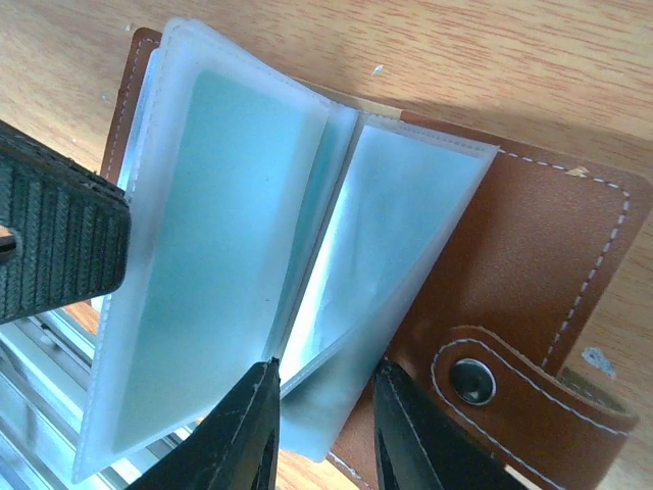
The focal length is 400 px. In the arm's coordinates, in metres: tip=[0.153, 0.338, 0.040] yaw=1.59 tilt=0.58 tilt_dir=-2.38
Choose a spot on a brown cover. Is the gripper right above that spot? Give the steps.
Brown cover: at (549, 225)
Where the gripper would land: (348, 365)
Offset right in the image ≈ 0.048 m
Offset up in the image ≈ 0.038 m
Image right, in the arm's axes = (cos(yaw), sin(yaw)) = (cos(1.59), sin(1.59)) = (-0.019, 1.000)
Image up, in the arm's axes = (-sin(yaw), cos(yaw)) = (-1.000, -0.019)
Move = offset right × image right + offset up × image up = 0.048 × (-0.019, 1.000) + 0.038 × (-1.000, -0.019) = (-0.039, 0.047) m
New position = tip + move = (0.153, 0.338) + (-0.039, 0.047) = (0.114, 0.385) m
Distance to move = √((-0.039)² + 0.047²) = 0.061 m
Lined up (within 0.02 m)? 0.061 ≥ 0.02, so no
